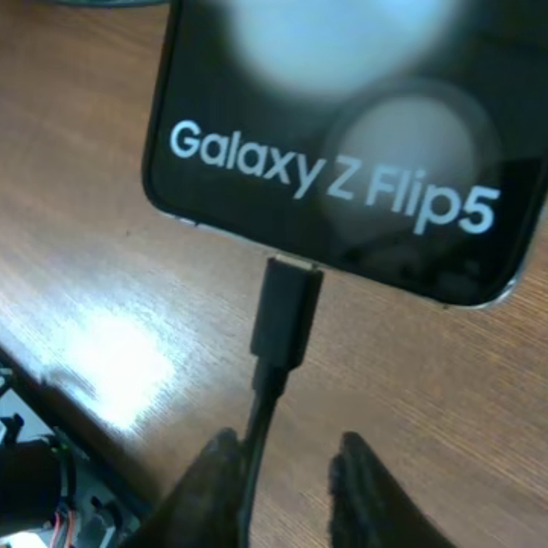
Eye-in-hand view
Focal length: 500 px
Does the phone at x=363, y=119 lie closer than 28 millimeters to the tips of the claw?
No.
